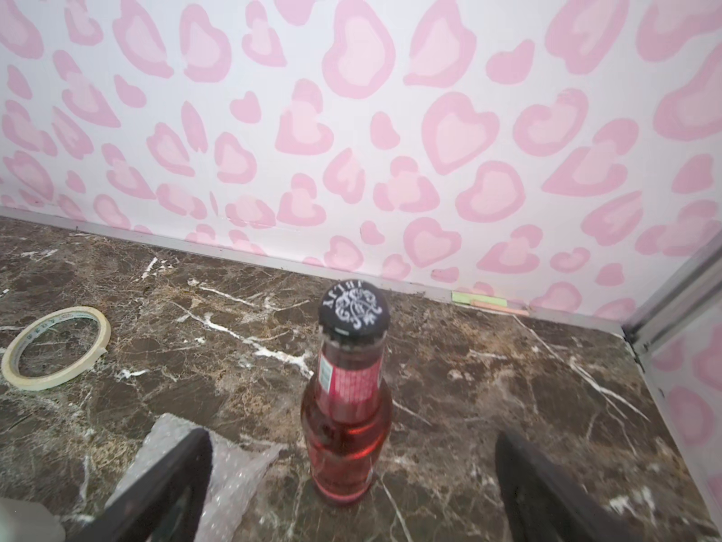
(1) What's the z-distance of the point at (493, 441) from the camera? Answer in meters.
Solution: Approx. 0.292 m
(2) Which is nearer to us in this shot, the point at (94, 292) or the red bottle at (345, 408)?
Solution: The red bottle at (345, 408)
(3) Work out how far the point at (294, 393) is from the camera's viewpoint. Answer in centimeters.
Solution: Approx. 30.8 cm
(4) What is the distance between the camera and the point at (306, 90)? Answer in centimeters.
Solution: Approx. 31.3 cm
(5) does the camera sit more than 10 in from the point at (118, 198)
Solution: Yes
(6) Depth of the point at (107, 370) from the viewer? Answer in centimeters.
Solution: Approx. 30.8 cm
